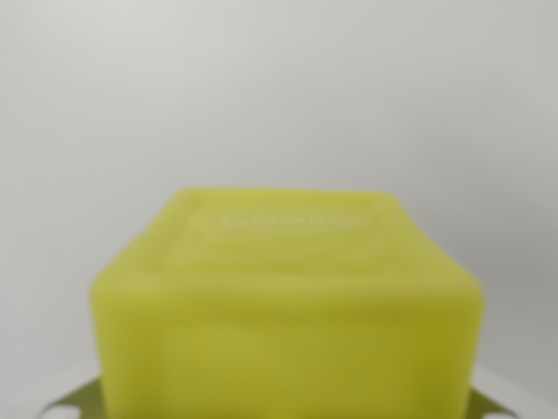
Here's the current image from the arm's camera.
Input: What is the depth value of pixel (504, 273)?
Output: 36.9 cm
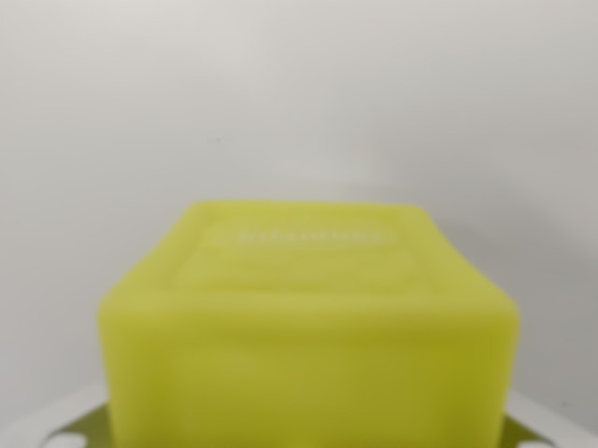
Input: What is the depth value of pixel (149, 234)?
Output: 14.5 cm
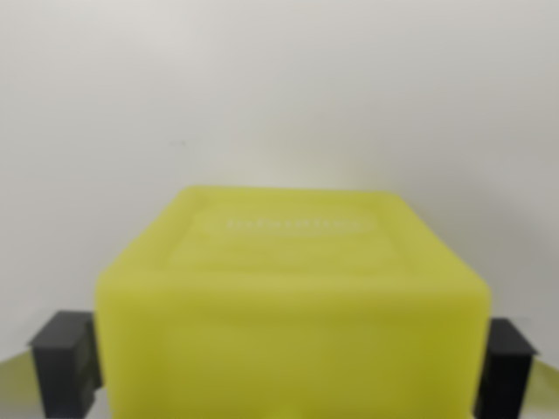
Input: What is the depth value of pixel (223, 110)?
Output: 10.5 cm
